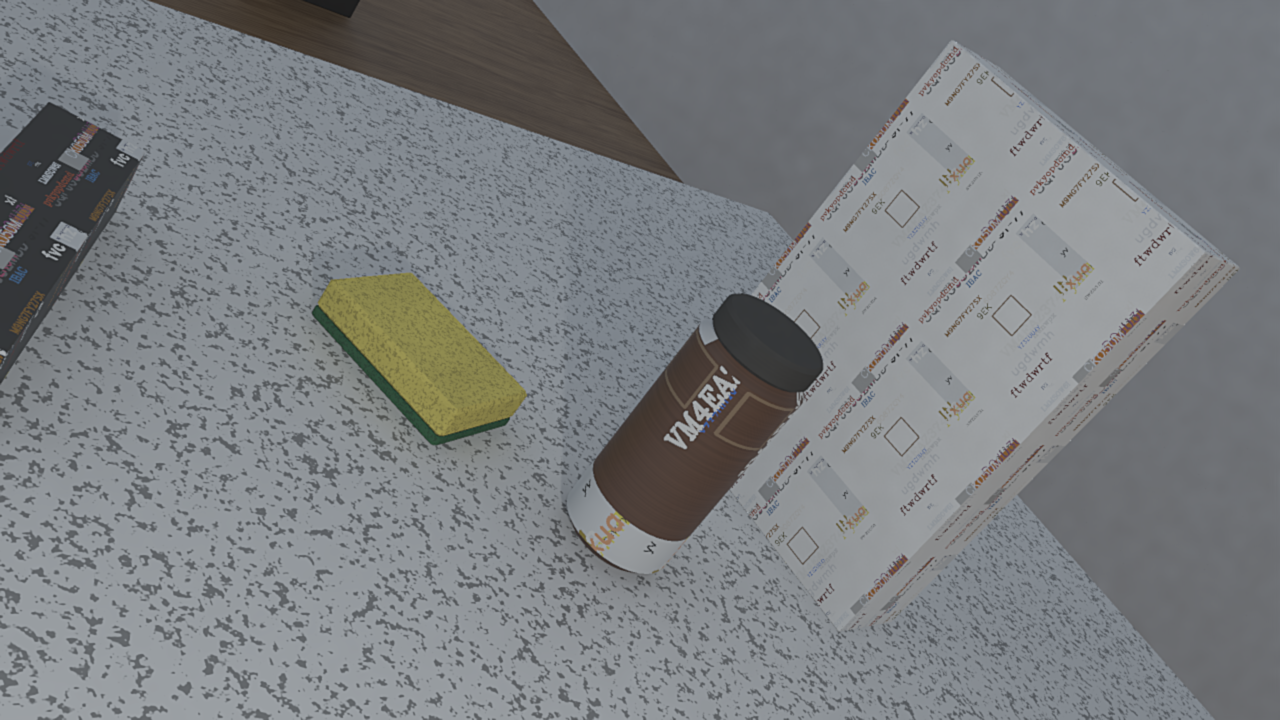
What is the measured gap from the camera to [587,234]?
0.94 m

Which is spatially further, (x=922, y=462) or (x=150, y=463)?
(x=922, y=462)

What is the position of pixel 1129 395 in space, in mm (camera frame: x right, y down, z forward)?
(1133, 82, 2870)

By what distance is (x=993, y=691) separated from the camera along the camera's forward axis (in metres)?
0.75

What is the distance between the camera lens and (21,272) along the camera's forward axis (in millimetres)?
465

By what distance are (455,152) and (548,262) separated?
0.407ft

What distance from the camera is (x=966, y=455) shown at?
653 millimetres

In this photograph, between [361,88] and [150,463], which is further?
[361,88]

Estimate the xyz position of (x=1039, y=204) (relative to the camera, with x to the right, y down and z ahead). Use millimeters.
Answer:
(205, -80, 637)

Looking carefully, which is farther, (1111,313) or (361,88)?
(361,88)

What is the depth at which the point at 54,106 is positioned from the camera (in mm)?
566

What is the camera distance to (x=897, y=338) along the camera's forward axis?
684 mm

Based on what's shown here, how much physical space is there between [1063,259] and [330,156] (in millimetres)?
445

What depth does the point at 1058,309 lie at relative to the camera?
62.6 centimetres

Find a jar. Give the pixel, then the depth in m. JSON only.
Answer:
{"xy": [693, 434], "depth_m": 0.573}

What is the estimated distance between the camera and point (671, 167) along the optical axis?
13.115 ft

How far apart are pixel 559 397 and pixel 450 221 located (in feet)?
0.55

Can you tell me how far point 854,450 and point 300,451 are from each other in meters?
0.31
